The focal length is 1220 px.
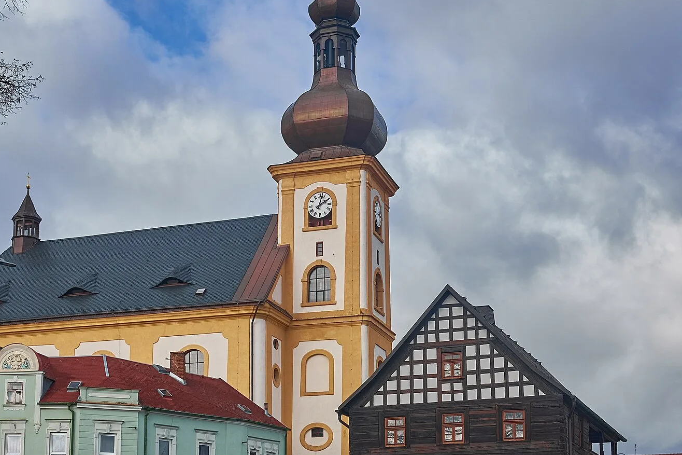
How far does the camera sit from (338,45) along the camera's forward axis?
192ft

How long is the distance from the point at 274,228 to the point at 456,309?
1783 centimetres

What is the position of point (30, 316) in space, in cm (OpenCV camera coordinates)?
(-1418, 405, 5522)

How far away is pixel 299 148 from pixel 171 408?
59.7ft

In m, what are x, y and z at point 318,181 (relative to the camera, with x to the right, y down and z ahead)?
(-0.99, -2.07, 54.85)

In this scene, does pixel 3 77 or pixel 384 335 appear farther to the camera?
pixel 384 335

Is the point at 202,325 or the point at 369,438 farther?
the point at 202,325

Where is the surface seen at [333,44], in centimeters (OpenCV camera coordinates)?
(-37, -872, 5856)

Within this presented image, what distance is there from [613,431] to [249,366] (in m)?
15.1

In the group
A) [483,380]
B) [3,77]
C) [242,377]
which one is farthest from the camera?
[242,377]

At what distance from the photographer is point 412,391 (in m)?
40.4

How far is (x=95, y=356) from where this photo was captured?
143 ft

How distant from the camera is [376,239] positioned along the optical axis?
55.4 m

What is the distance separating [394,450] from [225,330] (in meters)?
13.9

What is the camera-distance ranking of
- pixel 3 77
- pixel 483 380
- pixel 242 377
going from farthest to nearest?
pixel 242 377 > pixel 483 380 > pixel 3 77

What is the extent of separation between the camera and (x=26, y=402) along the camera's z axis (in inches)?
1609

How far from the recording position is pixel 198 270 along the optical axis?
54.9 metres

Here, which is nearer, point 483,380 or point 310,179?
point 483,380

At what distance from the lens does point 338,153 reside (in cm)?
5510

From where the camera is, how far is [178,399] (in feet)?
143

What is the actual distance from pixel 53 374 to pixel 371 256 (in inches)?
676

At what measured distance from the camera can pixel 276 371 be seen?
51829mm

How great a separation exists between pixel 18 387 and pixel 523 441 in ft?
55.7
